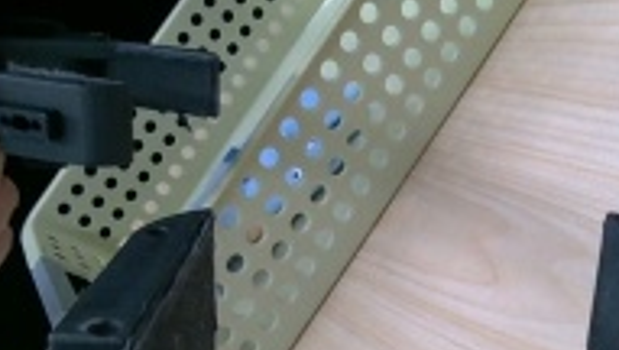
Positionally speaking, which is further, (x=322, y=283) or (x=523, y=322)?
(x=322, y=283)

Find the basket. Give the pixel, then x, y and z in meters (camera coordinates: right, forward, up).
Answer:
(332,111), at (0.010, 0.307, 0.027)

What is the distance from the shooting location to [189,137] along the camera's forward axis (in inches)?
19.04

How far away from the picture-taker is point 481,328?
0.259 metres

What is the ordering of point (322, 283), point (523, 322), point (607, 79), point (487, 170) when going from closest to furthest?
point (523, 322)
point (607, 79)
point (487, 170)
point (322, 283)

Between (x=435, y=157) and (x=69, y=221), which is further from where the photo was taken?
(x=69, y=221)

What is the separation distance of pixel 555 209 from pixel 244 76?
277mm

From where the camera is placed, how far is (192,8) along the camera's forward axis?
46.3 centimetres

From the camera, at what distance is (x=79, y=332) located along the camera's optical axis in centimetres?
6.7

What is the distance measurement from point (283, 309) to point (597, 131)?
0.154 metres

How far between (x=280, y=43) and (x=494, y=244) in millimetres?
266

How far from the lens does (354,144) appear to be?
318 millimetres

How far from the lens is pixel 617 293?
0.304ft

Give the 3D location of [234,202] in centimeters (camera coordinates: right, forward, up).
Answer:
(-3.0, 29.1, -1.2)

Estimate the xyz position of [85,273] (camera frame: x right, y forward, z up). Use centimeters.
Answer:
(-13.3, 42.1, -5.9)

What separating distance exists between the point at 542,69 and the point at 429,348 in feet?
0.436

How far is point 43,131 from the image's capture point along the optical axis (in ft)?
0.631

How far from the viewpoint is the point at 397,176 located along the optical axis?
1.088 ft
